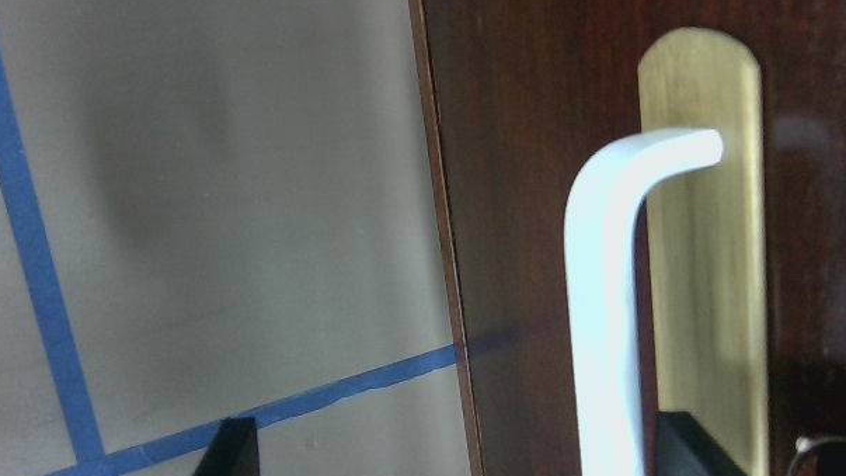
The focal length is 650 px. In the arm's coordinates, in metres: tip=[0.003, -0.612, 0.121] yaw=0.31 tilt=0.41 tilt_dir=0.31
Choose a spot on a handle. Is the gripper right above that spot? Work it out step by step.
Handle: pixel (611, 187)
Going straight down, the gripper lands at: (312, 301)
Offset right in the image ≈ 0.017 m
Offset up in the image ≈ 0.062 m
Image right, in the arm's axes = (cos(yaw), sin(yaw)) = (cos(0.31), sin(0.31)) = (0.952, 0.305)
Image up, in the arm's axes = (-sin(yaw), cos(yaw)) = (-0.305, 0.952)
Move = offset right × image right + offset up × image up = 0.017 × (0.952, 0.305) + 0.062 × (-0.305, 0.952) = (-0.003, 0.064) m
Target = tip + move = (0.003, -0.612) + (-0.003, 0.064) = (0.000, -0.548) m
Length of the move = √((-0.003)² + 0.064²) = 0.064 m
Lined up (within 0.02 m)? 0.064 ≥ 0.02, so no
